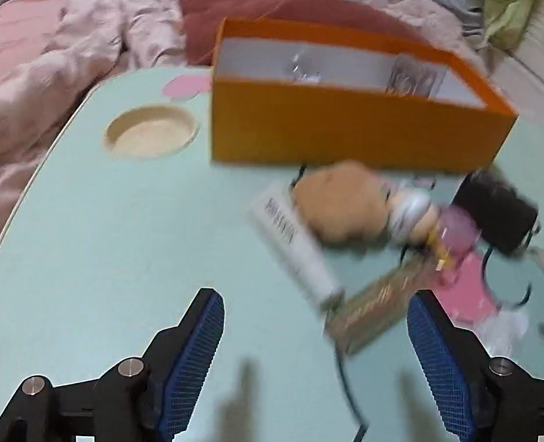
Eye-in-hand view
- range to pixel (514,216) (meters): 0.19
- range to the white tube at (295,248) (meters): 0.18
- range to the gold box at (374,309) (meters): 0.16
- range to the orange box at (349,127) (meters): 0.23
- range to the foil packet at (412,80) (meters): 0.30
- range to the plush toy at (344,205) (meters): 0.19
